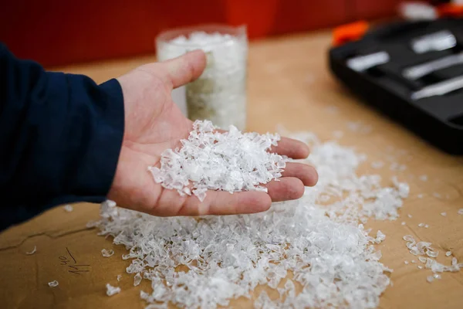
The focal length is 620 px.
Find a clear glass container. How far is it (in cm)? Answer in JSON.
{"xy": [217, 73], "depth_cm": 62.3}
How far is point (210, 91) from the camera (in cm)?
63.0
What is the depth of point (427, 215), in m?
0.569
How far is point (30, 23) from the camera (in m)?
0.851
